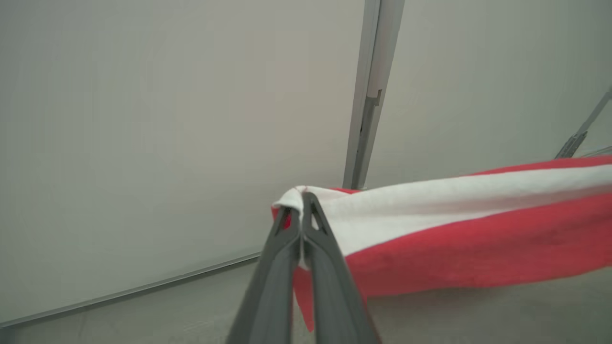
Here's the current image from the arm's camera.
Input: Say how far the point at (111,18) is from the point at (62,87). I need it in inches. Just the number.
Output: 4.2
Input: In this picture, how far from the camera is the point at (99,32) (inches)? Just the number.
Output: 9.9
Input: How far into the scene is the point at (62,87), counting from the camera (inches)? Just the number.
Output: 10.6
Input: How far is the point at (227,68) from where the picture was taken (inches)? Just the number.
Output: 12.6
Input: Can you see whether the point at (119,82) or the point at (111,18) is farther from the camera?
Output: point at (119,82)
